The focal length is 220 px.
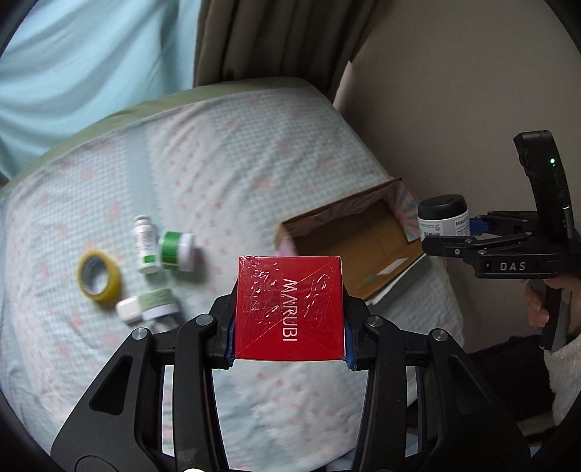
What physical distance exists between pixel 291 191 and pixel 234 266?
0.213 meters

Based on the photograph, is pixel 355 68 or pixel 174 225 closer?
pixel 174 225

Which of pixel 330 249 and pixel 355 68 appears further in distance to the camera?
pixel 355 68

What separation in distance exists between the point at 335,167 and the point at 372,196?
14.5cm

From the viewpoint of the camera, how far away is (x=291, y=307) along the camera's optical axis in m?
0.084

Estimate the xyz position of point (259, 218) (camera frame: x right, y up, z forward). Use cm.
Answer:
(-6.1, 1.4, 45.6)

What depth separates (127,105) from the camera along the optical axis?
55.7cm

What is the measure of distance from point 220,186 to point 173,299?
0.256m

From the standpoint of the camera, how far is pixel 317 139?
0.597 m

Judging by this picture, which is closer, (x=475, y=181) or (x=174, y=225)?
(x=174, y=225)

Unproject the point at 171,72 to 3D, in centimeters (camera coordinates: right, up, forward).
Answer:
(-41.6, 54.1, 57.0)

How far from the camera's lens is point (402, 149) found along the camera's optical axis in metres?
0.694

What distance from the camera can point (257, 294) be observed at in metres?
0.086

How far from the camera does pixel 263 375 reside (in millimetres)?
327

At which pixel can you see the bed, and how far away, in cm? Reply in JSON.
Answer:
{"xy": [217, 163], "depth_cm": 48.7}

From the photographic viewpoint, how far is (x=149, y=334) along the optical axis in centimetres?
6.6

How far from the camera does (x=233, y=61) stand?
546 mm

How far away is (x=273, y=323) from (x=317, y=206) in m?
0.436
